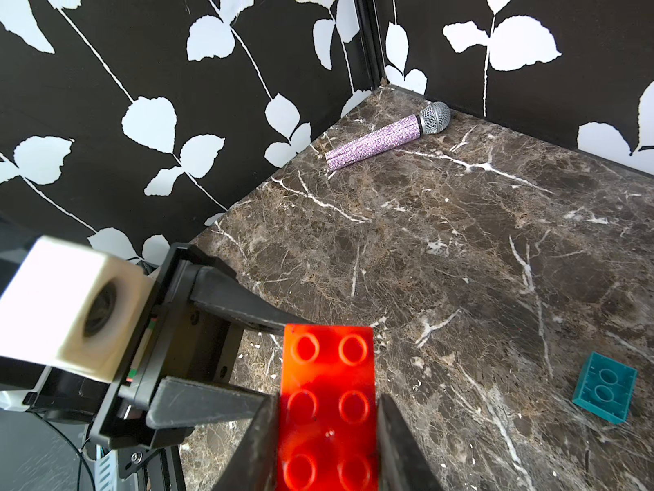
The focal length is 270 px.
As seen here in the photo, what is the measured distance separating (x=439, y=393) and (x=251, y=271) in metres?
0.351

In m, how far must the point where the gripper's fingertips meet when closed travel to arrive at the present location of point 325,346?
0.020

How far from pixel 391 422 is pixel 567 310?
1.149ft

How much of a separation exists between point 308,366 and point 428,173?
1.527 ft

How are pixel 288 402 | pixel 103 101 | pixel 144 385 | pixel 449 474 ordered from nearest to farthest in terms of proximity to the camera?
pixel 288 402, pixel 144 385, pixel 449 474, pixel 103 101

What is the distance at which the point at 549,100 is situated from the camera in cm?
43.6

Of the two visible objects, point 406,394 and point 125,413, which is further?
point 406,394

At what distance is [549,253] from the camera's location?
35.5 centimetres

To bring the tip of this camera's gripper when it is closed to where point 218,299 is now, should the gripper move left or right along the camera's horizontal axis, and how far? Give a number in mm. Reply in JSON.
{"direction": "left", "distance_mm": 59}

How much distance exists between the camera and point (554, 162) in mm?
419

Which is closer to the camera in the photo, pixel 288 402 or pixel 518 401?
pixel 288 402

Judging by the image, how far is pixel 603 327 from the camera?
11.72 inches

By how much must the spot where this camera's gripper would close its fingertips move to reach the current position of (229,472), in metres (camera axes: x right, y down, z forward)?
(-0.021, -0.005, -0.033)

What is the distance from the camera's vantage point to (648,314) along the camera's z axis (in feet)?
0.956

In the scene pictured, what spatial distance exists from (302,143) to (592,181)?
0.563m

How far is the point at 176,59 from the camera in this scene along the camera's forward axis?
1.619ft

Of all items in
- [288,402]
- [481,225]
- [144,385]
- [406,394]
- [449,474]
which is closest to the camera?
[288,402]

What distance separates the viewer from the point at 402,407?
319 mm

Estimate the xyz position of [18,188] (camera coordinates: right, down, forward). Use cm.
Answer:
(-53.3, -9.3, 46.8)

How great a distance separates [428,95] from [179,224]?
0.638 metres

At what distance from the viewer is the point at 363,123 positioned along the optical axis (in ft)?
2.070

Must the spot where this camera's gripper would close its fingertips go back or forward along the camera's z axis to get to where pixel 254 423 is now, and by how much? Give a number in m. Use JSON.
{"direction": "back", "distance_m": 0.017}

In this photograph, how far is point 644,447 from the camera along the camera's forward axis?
244 mm

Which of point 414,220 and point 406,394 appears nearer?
point 406,394

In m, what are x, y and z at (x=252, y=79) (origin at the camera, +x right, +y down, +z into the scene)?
(-0.155, -0.320, 0.576)

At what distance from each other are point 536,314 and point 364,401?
1.094 feet

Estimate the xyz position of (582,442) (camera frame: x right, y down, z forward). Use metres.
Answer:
(0.240, 0.173, 0.258)
